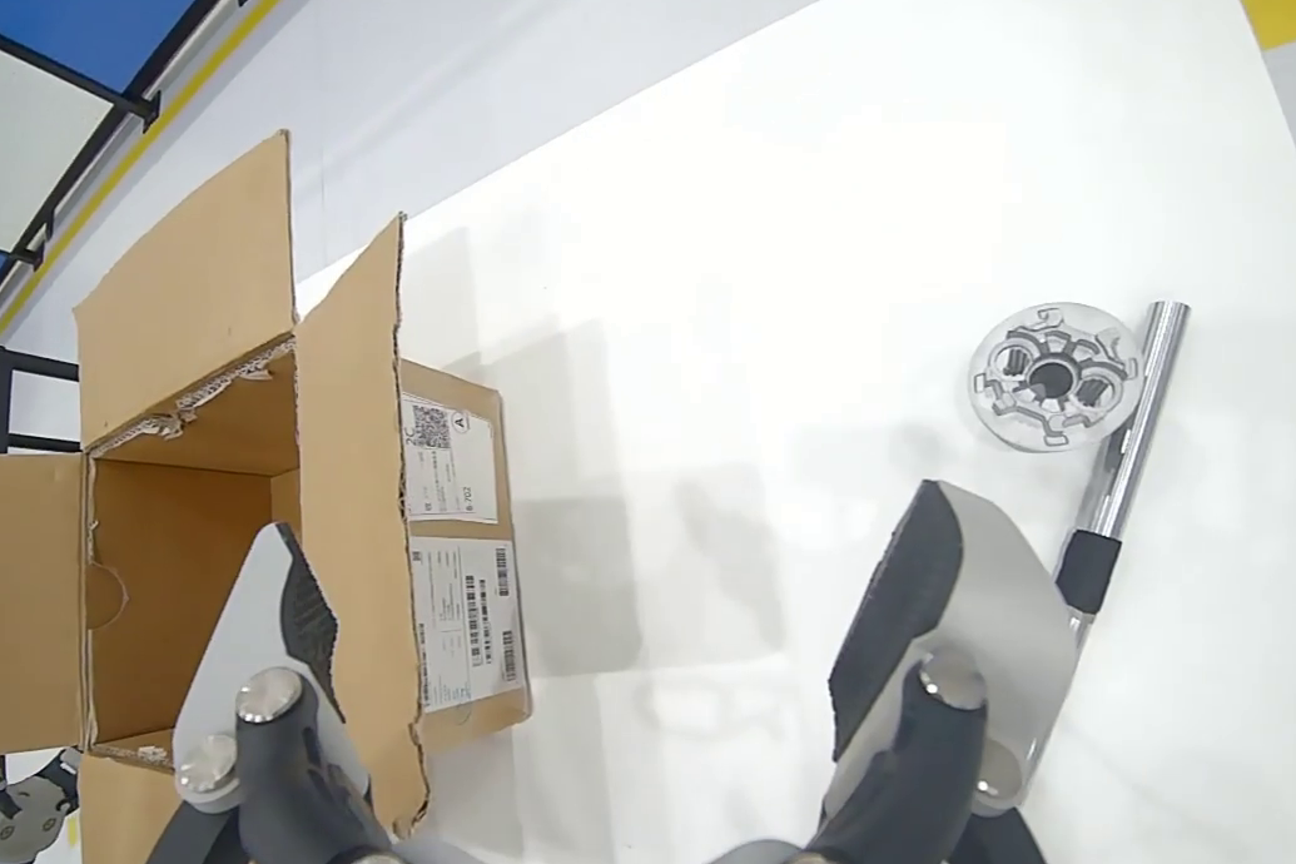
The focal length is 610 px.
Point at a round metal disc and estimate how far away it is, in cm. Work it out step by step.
Position in the image: (1048, 380)
Endpoints: (1056, 304), (1056, 451)
Apparent size = 451 - 304 = 147 px
Real size ≈ 5.8 cm
Distance from the camera = focal length · real size / apparent size = 610 · 5.8 / 147 = 24.1 cm
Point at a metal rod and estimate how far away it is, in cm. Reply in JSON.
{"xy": [1117, 455], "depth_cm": 25.7}
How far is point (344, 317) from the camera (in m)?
0.272
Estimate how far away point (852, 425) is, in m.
0.324
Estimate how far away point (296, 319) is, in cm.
30.9
